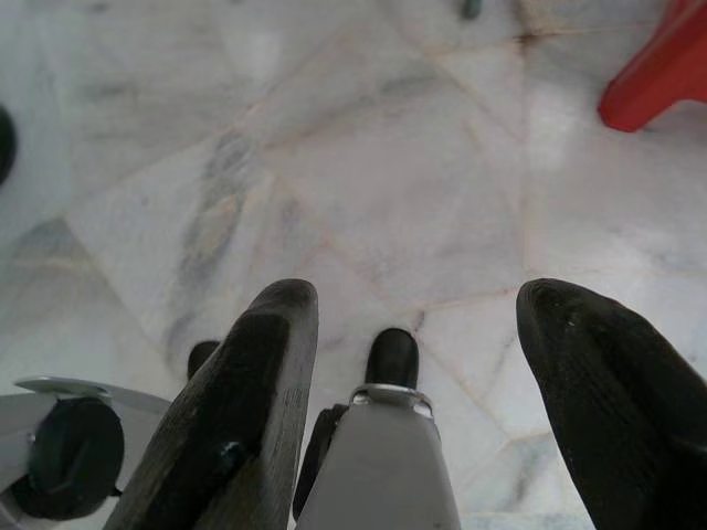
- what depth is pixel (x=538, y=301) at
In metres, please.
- 0.092 m.
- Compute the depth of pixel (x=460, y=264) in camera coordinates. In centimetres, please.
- 66.7 cm.
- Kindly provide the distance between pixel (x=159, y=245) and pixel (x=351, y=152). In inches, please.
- 13.6 in.
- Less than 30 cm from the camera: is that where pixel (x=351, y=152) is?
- No.
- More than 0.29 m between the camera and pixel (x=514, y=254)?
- Yes.
